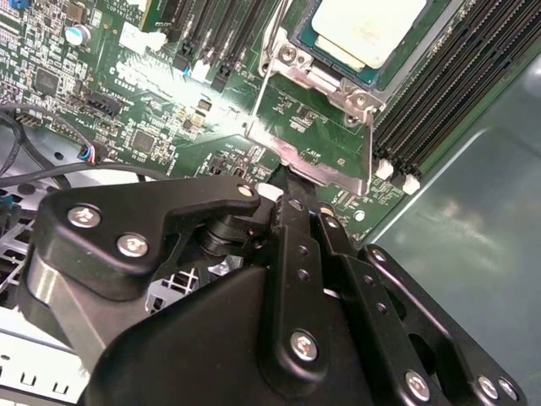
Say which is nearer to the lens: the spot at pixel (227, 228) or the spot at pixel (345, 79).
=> The spot at pixel (227, 228)
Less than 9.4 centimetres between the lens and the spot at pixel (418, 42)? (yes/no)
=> No
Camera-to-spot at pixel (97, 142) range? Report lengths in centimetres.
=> 20 centimetres
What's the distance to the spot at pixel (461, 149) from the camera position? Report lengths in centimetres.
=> 20 centimetres
